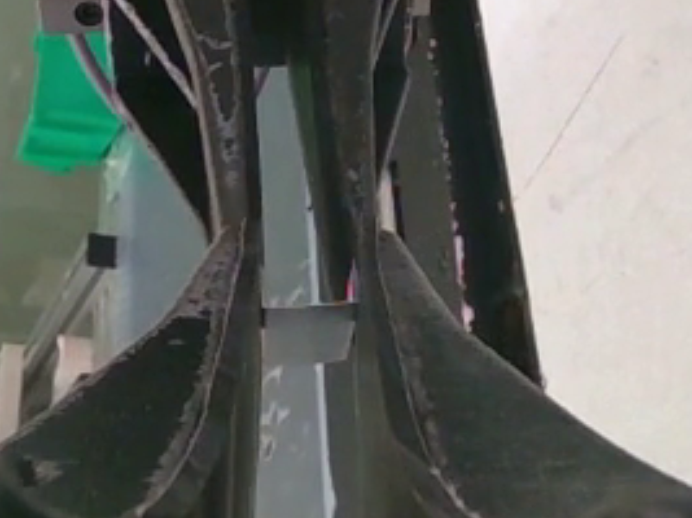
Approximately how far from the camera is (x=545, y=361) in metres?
0.38

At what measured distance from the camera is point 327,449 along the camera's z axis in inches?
19.90

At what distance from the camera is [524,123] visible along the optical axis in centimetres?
40.4

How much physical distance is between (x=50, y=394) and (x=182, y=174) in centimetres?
93.7

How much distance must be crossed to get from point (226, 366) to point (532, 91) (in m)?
0.32

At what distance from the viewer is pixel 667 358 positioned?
32.3 cm

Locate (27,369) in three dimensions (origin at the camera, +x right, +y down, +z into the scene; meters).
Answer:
(-0.317, 0.107, 1.124)

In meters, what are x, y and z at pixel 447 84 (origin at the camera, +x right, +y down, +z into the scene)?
(0.042, -0.074, 0.467)

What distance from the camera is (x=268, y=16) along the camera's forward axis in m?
0.20

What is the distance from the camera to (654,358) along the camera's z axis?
0.33 m

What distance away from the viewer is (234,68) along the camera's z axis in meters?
0.16

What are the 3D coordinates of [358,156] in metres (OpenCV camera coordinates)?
(0.002, -0.015, 0.164)

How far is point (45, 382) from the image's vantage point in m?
1.09

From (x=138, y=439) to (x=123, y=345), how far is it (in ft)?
2.67

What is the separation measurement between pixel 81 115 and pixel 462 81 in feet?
1.92

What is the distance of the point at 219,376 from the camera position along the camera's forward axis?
9.3cm
